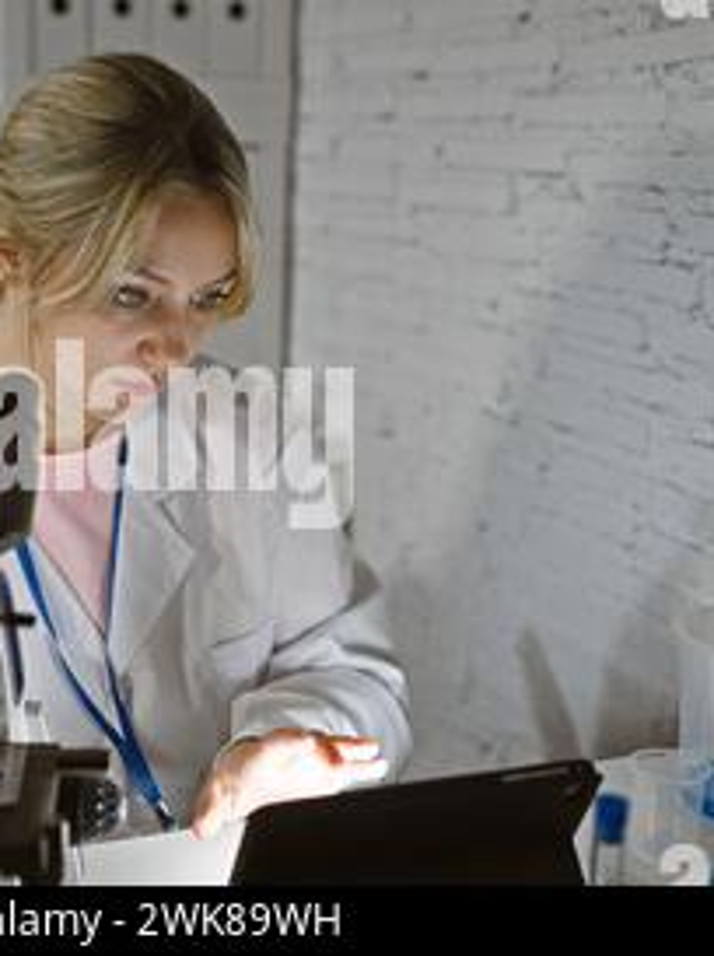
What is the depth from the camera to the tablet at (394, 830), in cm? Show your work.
Edges: (246, 823), (583, 823)
Actual size across the view ≈ 17.3 cm
Size in pixels = 583 - 246 = 337 px
Focal length ≈ 1460 px
Depth = focal length · actual size / size in pixels = 1460 · 17.3 / 337 = 74.9 cm
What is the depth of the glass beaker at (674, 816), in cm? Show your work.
Edges: (670, 749), (669, 884)
Actual size across the view ≈ 9.8 cm
Size in pixels = √((670 - 669)² + (884 - 749)²) = 135 px
Depth = focal length · actual size / size in pixels = 1460 · 9.8 / 135 = 106.0 cm
